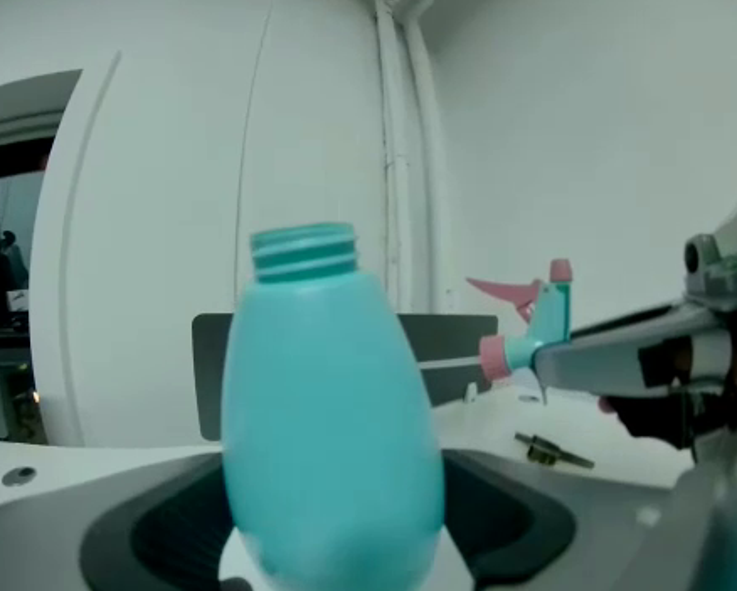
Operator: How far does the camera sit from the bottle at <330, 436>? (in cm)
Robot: 4.4
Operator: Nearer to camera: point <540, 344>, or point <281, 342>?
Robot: point <281, 342>
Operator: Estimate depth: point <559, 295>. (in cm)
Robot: 14.2
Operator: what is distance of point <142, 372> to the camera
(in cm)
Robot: 45.9
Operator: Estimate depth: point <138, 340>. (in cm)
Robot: 46.3
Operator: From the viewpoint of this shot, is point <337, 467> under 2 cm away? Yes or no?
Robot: no
